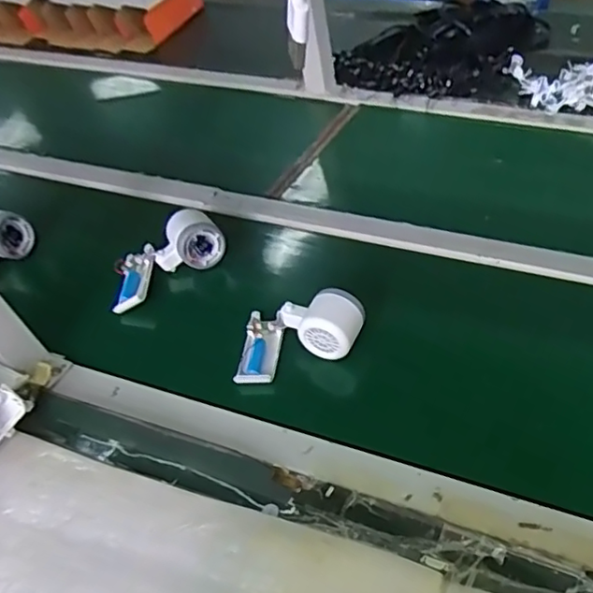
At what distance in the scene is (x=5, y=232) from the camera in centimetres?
83.7

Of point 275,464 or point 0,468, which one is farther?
point 0,468

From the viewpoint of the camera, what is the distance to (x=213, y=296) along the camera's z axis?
782 millimetres

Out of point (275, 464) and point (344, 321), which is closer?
point (275, 464)

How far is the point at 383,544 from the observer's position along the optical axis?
42.3cm

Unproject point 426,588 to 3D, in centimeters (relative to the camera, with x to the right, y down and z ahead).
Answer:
(9.8, 22.2, 38.2)

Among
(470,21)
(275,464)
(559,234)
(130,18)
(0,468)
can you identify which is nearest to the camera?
(275,464)

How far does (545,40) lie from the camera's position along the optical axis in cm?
112.3

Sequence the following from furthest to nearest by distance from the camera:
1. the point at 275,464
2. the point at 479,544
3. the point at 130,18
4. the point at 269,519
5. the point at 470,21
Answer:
the point at 130,18 > the point at 470,21 > the point at 275,464 > the point at 269,519 > the point at 479,544

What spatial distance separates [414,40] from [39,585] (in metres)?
1.066

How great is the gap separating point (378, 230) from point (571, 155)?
12.19 inches

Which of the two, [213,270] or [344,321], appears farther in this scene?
[213,270]

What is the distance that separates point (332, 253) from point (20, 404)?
40.0 centimetres

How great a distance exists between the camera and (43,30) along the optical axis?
154.2 cm

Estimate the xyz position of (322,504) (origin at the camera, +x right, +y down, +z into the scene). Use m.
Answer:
(0.022, 0.183, 0.470)

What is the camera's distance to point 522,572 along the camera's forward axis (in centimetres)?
38.3

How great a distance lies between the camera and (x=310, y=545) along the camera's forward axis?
427 mm

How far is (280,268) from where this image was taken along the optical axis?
0.779m

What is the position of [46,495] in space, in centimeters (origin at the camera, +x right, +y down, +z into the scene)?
(-22.2, 18.4, 53.1)

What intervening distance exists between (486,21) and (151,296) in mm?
836

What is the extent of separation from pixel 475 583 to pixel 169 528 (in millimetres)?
264

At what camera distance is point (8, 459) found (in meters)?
0.577

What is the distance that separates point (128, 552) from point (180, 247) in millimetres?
391
